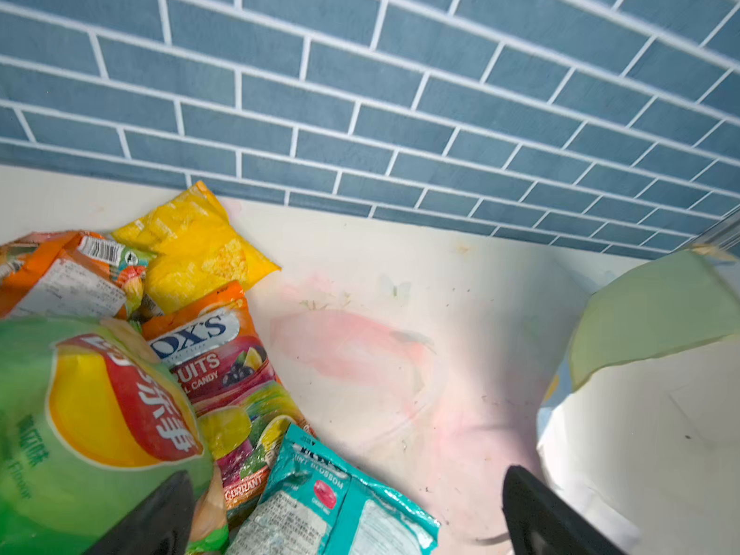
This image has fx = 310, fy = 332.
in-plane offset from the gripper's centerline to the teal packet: left: 11 millimeters and down: 114 millimeters
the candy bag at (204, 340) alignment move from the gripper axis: left: 110 millimeters and down: 51 millimeters
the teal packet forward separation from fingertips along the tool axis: 63 millimeters
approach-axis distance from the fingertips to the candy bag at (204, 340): 149 millimeters
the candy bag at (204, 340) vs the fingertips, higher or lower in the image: higher
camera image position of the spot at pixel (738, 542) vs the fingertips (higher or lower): lower
